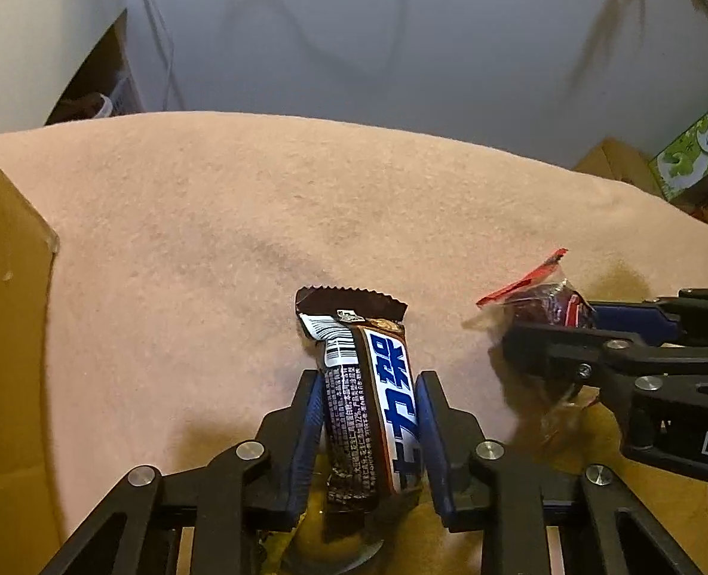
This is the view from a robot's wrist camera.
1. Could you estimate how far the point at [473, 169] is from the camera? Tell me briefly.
The camera sees the point at [473, 169] at a depth of 0.170 metres.
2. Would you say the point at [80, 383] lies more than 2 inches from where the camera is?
yes
